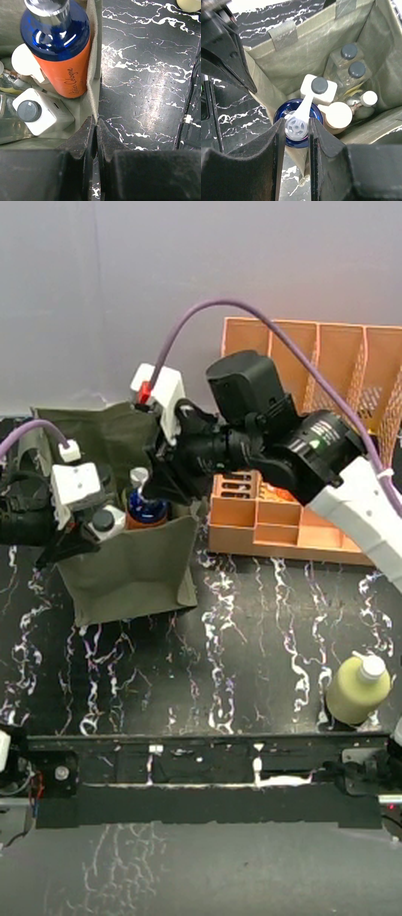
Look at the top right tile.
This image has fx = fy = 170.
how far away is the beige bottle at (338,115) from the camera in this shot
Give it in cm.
29.6 cm

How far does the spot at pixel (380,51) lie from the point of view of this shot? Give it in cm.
32.1 cm

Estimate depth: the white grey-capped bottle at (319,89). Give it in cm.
34.0 cm

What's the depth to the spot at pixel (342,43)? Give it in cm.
37.2 cm

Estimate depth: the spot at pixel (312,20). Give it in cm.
26.0 cm

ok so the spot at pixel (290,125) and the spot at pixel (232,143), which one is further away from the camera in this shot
the spot at pixel (232,143)

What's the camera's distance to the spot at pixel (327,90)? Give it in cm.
35.3 cm

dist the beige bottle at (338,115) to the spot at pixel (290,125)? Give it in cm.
18.0 cm

